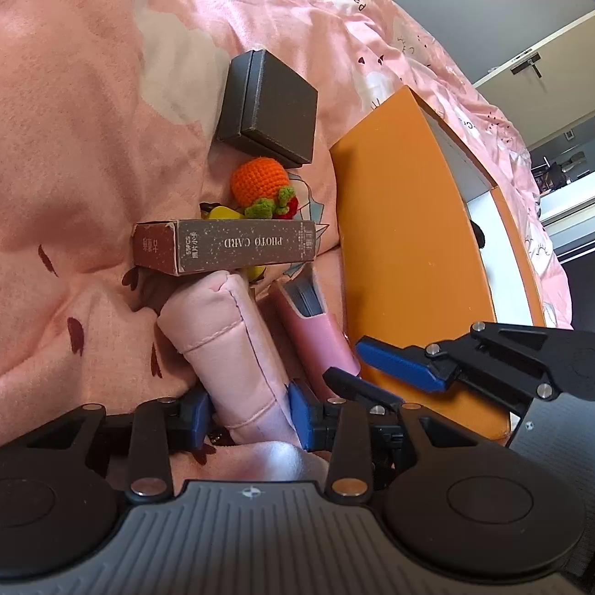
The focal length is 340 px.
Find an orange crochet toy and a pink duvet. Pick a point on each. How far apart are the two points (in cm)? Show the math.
Orange crochet toy: pixel (262, 189), depth ≈ 22.2 cm
Pink duvet: pixel (62, 125), depth ≈ 9.7 cm
Offset in the image plane ≈ 7.8 cm
Depth offset = 22.2 − 9.7 = 12.5 cm
Straight-line distance = √(offset in the image plane² + depth offset²) = √(7.8² + 12.5²) = 14.7 cm
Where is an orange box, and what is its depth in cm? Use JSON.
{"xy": [413, 189], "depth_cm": 22.1}
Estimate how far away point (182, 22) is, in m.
0.182
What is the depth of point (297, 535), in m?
0.048
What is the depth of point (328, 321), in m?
0.184
